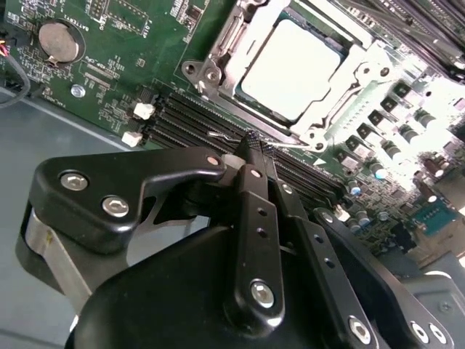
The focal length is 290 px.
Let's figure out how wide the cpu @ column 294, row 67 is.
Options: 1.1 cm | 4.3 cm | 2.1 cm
4.3 cm

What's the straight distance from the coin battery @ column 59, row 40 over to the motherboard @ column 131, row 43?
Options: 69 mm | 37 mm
37 mm

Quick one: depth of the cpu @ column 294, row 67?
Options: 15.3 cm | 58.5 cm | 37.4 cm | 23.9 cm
15.3 cm

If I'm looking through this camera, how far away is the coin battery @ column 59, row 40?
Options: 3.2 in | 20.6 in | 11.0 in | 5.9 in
5.9 in

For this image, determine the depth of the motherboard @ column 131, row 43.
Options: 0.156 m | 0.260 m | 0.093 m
0.156 m

